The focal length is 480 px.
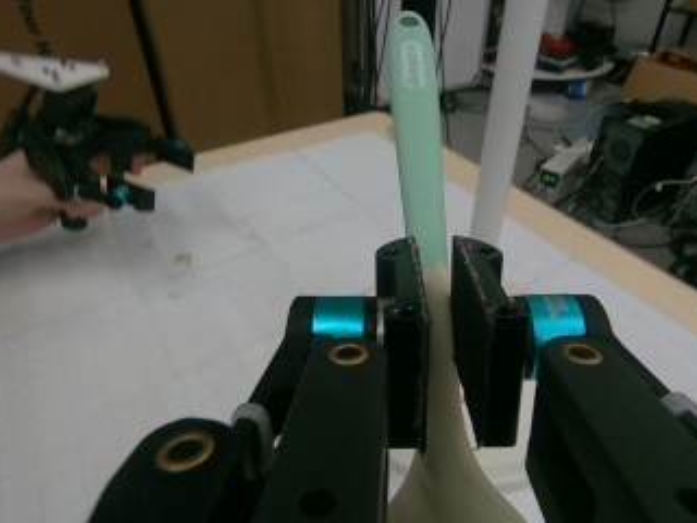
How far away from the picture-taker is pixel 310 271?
47.2 cm

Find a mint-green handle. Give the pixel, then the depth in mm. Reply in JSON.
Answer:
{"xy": [417, 131], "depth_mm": 121}

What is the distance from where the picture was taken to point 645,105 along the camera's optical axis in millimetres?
1524

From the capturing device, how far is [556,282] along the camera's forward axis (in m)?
0.444

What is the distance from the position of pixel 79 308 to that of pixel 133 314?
5.4 centimetres

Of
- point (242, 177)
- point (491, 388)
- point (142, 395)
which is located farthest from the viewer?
point (242, 177)

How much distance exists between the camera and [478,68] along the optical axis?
8.164ft

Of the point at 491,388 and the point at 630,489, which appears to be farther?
the point at 491,388

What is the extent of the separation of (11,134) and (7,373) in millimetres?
207

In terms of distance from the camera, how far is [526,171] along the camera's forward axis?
6.491 ft

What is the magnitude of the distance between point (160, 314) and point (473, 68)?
2450mm

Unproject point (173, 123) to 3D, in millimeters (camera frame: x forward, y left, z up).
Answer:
(1963, 703, 559)

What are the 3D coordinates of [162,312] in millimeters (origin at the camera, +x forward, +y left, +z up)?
(436, 165, -46)

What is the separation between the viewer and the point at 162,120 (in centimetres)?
201.7

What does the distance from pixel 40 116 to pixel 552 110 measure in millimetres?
2469

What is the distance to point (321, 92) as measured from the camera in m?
2.169

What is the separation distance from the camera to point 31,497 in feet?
1.018

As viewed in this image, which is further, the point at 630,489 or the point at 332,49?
the point at 332,49
